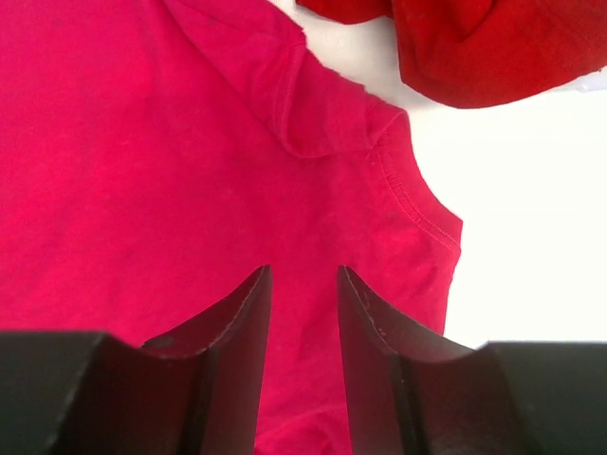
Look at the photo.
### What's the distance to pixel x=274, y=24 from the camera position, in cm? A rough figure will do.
26 cm

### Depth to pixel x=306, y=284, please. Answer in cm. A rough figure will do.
31 cm

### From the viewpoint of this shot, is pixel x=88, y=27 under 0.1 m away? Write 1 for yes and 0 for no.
0

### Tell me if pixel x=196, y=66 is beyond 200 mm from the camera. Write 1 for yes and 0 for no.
1

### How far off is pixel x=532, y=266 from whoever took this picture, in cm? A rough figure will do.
32 cm

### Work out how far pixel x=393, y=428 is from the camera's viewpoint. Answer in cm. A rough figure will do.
6 cm

